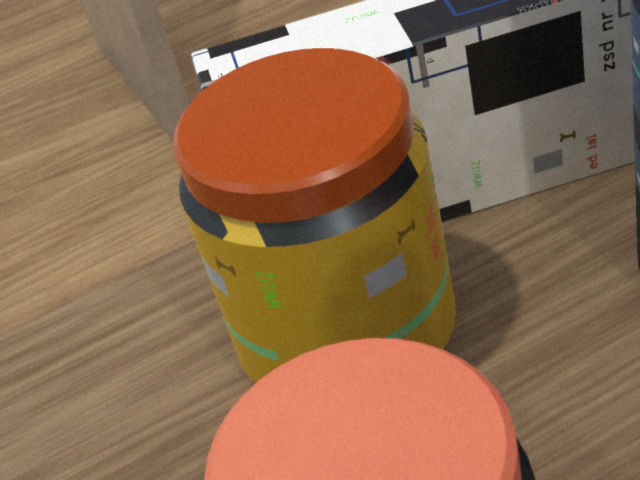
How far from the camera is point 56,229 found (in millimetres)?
1701

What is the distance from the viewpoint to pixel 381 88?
1.165 feet

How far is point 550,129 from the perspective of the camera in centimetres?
43.8

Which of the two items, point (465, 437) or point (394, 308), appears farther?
point (394, 308)

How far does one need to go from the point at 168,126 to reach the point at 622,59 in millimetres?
1407

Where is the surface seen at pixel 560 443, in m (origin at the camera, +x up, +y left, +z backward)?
(-0.065, -0.077, -0.363)

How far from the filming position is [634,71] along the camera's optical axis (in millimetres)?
357

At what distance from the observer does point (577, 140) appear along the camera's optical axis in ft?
1.459

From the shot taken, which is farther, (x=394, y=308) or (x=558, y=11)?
(x=558, y=11)

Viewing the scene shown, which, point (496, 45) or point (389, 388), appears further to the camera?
point (496, 45)

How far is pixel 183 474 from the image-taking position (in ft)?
1.263

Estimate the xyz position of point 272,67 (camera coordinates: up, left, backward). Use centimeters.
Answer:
(5.7, 1.6, -37.7)

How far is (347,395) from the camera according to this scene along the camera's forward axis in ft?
0.818

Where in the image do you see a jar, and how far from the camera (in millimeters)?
(314, 206), 333 millimeters

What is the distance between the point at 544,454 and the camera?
1.186 feet

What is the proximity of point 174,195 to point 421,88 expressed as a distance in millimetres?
1317

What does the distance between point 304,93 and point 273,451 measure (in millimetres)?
151

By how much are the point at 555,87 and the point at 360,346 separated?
0.202 m
